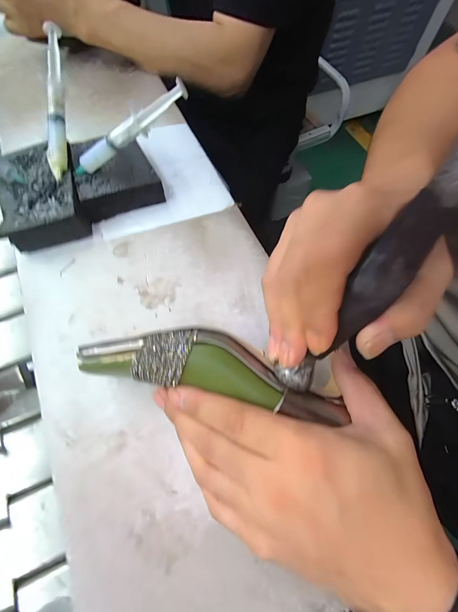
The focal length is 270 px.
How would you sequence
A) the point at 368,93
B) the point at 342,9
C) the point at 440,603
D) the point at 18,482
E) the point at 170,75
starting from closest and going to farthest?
1. the point at 440,603
2. the point at 18,482
3. the point at 170,75
4. the point at 342,9
5. the point at 368,93

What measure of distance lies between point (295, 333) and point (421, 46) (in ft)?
5.901

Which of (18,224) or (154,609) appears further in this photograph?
(18,224)

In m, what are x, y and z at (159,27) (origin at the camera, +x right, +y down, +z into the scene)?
(-0.103, -0.409, 0.398)

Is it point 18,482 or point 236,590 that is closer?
point 236,590

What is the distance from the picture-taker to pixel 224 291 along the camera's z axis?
0.278 metres

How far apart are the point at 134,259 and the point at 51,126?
0.162 m

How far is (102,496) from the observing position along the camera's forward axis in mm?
204

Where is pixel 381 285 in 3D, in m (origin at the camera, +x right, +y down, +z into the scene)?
(0.075, -0.010, 0.132)

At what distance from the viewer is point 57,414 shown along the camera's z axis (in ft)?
0.750

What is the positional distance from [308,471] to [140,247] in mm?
257

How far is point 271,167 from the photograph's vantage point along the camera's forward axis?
2.383ft

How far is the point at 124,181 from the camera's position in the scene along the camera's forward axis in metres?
0.299

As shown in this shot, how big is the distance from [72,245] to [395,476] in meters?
0.340

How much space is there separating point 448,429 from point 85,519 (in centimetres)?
35.2

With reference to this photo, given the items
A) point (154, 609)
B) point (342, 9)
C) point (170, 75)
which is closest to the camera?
point (154, 609)

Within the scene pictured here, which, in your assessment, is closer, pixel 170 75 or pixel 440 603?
pixel 440 603

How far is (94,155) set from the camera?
284 millimetres

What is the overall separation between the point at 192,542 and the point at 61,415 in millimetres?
143

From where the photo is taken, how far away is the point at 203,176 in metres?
0.341

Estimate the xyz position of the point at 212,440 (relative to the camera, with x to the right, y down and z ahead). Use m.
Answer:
(-0.010, 0.081, 0.163)

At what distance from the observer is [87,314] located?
268 millimetres

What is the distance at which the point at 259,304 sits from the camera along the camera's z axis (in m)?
0.271
